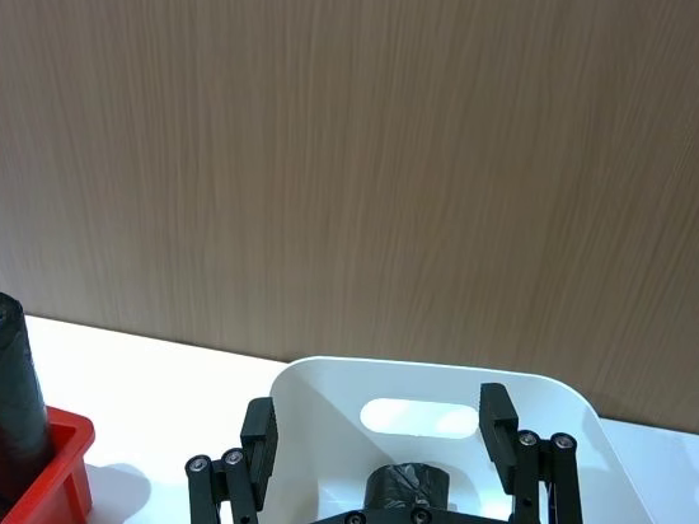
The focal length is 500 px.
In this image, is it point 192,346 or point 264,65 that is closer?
point 264,65

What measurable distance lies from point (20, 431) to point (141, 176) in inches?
8.46

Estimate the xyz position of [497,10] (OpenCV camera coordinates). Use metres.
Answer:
(0.093, -0.157, 0.305)

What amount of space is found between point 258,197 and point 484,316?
20.8cm

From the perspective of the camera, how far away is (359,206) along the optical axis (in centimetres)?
38.8

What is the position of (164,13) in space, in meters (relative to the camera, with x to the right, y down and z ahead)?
(-0.128, -0.173, 0.346)

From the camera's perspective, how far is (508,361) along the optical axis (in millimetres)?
430

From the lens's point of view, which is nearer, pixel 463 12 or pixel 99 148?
pixel 463 12

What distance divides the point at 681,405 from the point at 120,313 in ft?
1.693

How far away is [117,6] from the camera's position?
1.148 ft

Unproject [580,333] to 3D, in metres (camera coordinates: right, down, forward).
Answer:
(0.189, 0.059, 0.404)

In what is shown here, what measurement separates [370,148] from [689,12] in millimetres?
213

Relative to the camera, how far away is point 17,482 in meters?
0.277

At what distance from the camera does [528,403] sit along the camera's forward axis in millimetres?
308

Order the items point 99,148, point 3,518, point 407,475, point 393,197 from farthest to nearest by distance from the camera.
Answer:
point 99,148
point 393,197
point 407,475
point 3,518

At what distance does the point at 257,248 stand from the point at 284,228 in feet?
0.107

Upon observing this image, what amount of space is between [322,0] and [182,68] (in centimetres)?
11.5

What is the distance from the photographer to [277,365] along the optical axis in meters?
0.477

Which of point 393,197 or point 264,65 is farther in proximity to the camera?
point 393,197

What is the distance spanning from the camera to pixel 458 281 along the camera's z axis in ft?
1.321

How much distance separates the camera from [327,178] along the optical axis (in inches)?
15.03

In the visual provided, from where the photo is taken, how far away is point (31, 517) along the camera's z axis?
26.3 centimetres

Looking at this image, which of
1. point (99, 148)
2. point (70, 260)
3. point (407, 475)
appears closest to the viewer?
point (407, 475)
